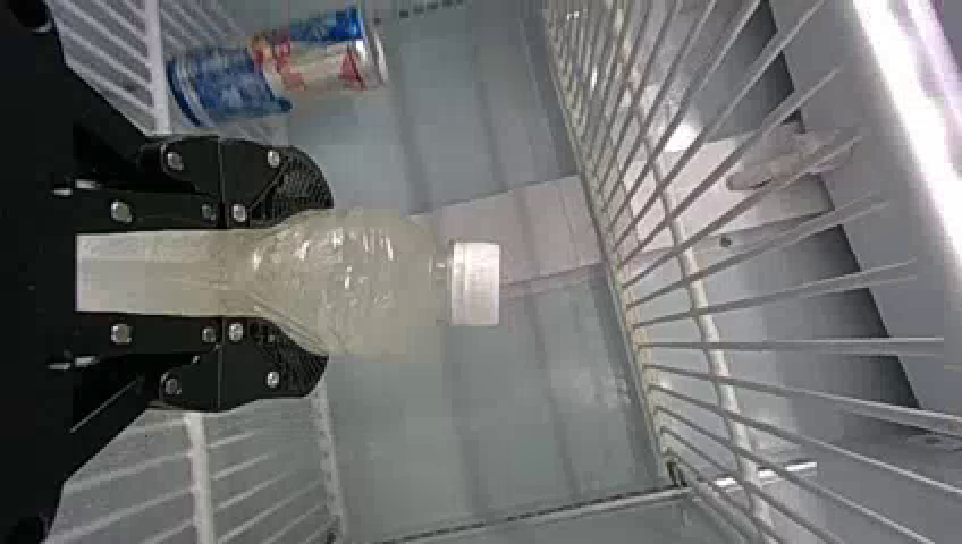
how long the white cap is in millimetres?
Approximately 28 mm.
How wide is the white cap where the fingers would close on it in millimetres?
Approximately 15 mm.
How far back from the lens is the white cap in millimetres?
Approximately 165 mm.
